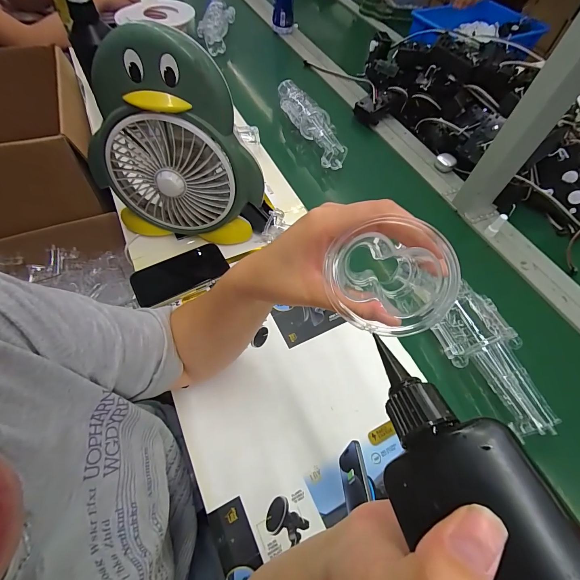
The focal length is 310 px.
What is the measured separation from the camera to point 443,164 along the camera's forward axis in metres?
0.73

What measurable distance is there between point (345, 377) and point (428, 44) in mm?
885

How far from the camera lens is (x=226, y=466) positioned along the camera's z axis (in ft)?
1.25

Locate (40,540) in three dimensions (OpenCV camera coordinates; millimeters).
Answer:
(-177, 178, 221)

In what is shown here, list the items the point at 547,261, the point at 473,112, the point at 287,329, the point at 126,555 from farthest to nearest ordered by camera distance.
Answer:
the point at 473,112 → the point at 547,261 → the point at 287,329 → the point at 126,555

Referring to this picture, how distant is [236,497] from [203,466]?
52mm

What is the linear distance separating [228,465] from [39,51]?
1072 millimetres

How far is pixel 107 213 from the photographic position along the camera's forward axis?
74.9 centimetres

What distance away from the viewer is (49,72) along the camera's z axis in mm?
785

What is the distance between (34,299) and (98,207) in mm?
579

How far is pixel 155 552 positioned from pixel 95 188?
0.71m

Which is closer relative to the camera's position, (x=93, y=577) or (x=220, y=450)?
(x=93, y=577)

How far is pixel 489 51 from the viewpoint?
755 millimetres

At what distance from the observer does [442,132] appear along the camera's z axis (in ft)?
2.42

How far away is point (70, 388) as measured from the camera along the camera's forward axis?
257 mm

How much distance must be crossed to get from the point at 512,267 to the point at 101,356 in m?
0.69

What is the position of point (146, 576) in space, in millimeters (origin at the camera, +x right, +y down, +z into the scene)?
(-118, 236, 256)

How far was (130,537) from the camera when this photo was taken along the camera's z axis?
27.5 cm

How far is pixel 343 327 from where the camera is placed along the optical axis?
0.50 m

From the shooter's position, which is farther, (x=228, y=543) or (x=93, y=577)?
(x=228, y=543)

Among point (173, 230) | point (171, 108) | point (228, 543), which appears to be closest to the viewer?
point (228, 543)

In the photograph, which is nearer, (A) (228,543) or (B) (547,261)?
(A) (228,543)

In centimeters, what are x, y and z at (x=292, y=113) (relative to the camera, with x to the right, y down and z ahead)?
(0.6, -41.8, 73.6)
